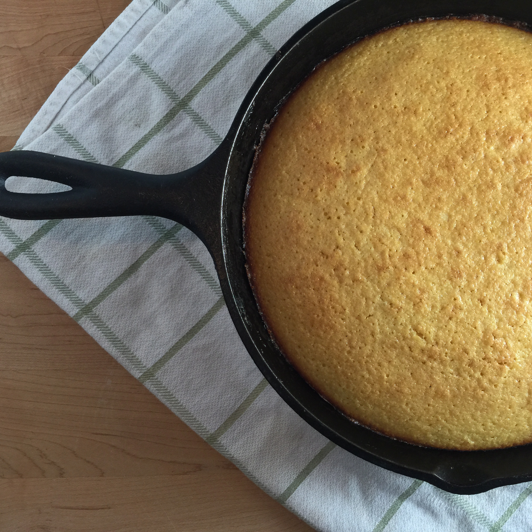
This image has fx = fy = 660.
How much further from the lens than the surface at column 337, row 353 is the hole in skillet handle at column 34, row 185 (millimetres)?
66
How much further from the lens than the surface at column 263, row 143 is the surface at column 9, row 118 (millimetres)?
56
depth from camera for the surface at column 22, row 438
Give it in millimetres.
388
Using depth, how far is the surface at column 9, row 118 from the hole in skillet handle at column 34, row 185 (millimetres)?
46
